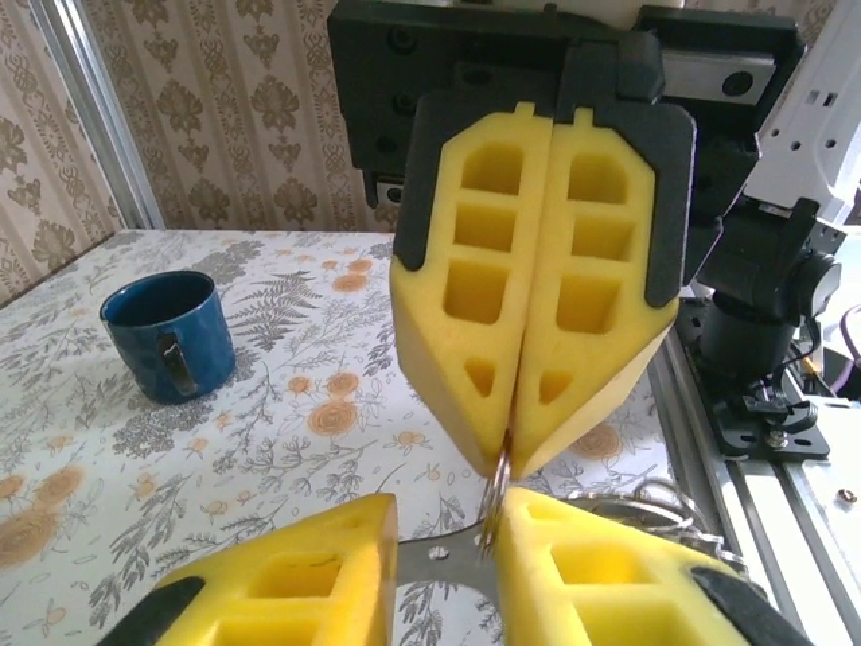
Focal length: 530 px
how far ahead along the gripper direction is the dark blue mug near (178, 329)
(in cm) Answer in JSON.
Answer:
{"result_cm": 28.9}
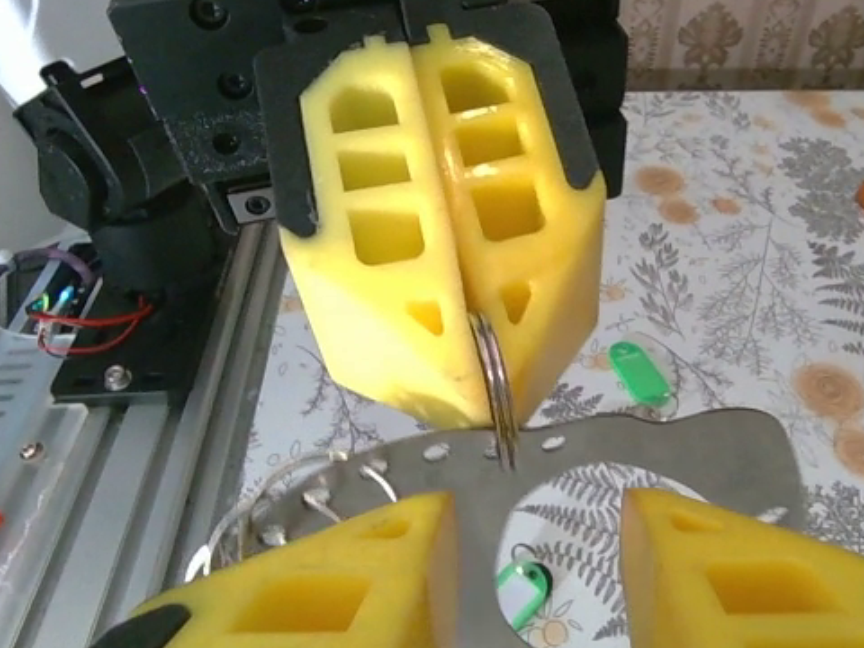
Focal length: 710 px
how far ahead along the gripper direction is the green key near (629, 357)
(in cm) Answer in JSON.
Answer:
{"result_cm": 28.0}
